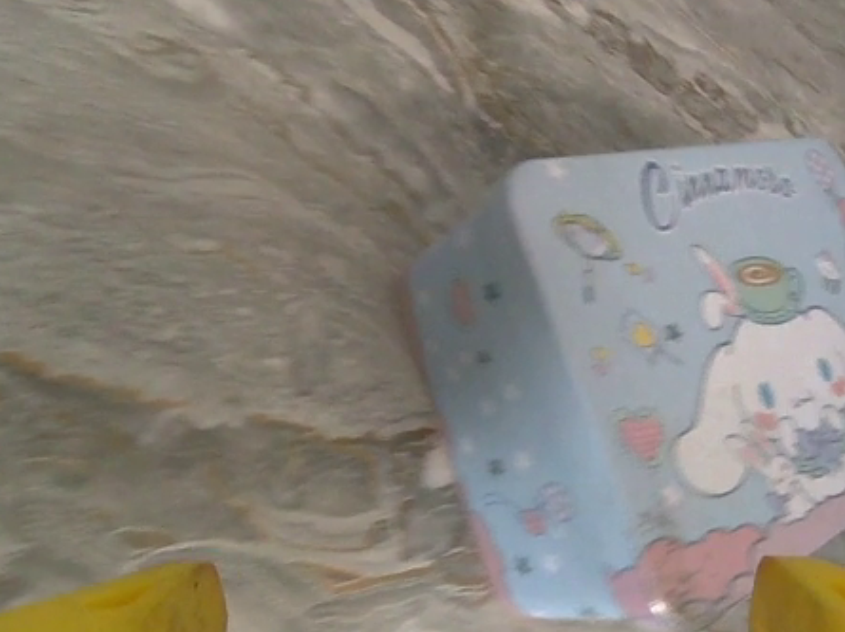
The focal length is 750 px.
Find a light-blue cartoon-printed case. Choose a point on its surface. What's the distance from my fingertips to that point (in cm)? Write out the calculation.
Where the fingertips would meet: at (485, 602), depth ~ 9.3 cm
Light-blue cartoon-printed case: at (678, 369), depth ~ 20.7 cm
Forward = object depth - fingertip depth = 20.7 - 9.3 = 11.4 cm
Right of the fingertips ~ 5.5 cm
Down from the fingertips ~ -2.2 cm
Straight-line distance = sqrt(forward**2 + right**2 + down**2) = sqrt(11.4**2 + 5.5**2 + (-2.2)**2) = 12.8 cm
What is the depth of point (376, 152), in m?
0.269
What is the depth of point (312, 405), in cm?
22.6
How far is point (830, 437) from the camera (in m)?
0.235
